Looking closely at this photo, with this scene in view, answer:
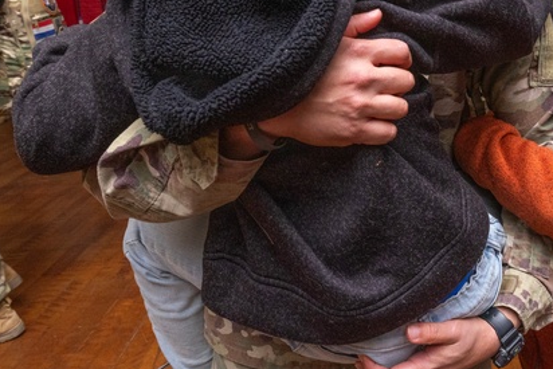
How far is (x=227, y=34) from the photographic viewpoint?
0.62 meters

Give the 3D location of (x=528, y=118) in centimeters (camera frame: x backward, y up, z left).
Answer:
(-89, 10, -39)

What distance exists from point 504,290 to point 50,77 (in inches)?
25.8

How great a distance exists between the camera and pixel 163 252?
102 centimetres

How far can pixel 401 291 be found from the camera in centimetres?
75

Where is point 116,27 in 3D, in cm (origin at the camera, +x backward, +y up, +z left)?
(-71, 18, 17)

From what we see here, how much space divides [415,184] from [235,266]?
0.86ft

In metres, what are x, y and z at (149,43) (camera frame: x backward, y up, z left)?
(-0.64, 0.14, 0.12)

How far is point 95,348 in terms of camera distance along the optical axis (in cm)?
269

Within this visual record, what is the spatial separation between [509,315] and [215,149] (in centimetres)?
46

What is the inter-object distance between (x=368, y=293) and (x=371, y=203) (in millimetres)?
107

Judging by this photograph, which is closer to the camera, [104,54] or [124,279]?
[104,54]

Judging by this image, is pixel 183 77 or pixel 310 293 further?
pixel 310 293

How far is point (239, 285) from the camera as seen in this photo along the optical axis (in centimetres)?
84

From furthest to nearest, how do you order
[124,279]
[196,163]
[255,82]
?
1. [124,279]
2. [196,163]
3. [255,82]

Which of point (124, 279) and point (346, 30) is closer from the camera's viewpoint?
point (346, 30)

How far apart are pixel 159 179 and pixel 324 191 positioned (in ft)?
0.63

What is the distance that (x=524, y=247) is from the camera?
0.87 metres

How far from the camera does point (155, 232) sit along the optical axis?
3.36ft

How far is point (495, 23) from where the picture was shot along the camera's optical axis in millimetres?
669

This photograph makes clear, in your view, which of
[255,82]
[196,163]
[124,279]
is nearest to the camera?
[255,82]

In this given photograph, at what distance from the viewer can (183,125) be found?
24.8 inches

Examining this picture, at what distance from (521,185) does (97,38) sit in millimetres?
581
